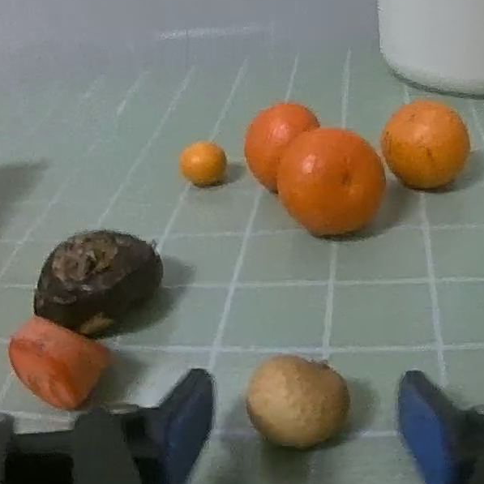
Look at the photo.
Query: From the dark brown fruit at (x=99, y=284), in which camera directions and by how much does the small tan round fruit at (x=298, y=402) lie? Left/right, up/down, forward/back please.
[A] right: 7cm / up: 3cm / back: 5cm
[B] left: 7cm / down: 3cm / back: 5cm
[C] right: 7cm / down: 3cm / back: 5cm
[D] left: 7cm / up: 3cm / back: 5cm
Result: [C] right: 7cm / down: 3cm / back: 5cm
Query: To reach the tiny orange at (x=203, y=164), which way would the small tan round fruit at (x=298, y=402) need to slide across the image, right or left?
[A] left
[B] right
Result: [A] left
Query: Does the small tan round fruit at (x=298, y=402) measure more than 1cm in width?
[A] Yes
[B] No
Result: [A] Yes
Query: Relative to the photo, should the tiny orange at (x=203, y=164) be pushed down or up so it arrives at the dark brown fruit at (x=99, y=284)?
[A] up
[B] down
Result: [B] down
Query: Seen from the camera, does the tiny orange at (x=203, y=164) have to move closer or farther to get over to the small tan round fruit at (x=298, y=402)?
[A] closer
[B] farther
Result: [A] closer
